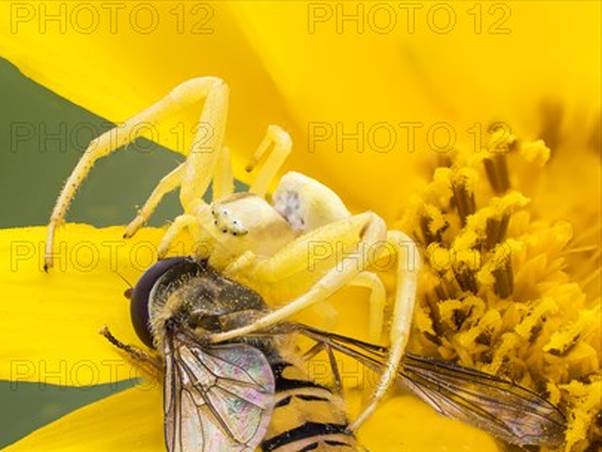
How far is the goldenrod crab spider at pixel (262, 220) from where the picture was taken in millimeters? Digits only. 58
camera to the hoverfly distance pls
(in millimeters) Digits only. 53
